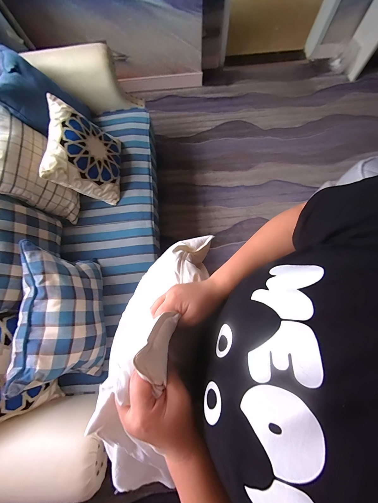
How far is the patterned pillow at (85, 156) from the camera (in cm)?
108.5
